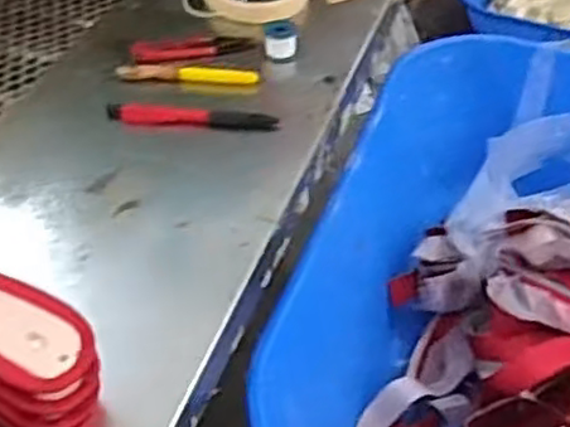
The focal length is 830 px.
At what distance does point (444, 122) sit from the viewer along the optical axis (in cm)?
90.3

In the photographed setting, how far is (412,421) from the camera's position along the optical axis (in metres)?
0.71

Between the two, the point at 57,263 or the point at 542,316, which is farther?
the point at 542,316

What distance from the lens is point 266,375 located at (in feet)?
1.87

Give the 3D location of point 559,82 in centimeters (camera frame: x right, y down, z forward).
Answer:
(29.7, -14.1, 87.2)

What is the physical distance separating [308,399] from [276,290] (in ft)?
0.31

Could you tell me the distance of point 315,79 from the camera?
68.4cm

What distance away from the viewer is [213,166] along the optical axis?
23.37 inches

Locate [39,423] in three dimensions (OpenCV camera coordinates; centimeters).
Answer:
(-12.1, 10.3, 42.6)

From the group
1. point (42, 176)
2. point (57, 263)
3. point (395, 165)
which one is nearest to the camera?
point (57, 263)

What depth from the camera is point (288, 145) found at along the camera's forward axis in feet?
2.02

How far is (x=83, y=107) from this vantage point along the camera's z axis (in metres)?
0.64

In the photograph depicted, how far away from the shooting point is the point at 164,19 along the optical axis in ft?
2.39

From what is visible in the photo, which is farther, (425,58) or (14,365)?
(425,58)

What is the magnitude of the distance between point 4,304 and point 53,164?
171 mm

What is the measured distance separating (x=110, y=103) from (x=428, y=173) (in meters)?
0.39

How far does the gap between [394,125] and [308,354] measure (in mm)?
277

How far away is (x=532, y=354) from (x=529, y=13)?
148.2cm

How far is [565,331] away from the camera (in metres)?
0.67

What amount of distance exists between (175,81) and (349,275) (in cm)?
22.0

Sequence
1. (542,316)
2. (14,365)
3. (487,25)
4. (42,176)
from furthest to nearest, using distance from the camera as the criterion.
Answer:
(487,25)
(542,316)
(42,176)
(14,365)

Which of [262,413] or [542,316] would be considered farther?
[542,316]

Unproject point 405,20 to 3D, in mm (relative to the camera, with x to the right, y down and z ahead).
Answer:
(285, -457, 1915)
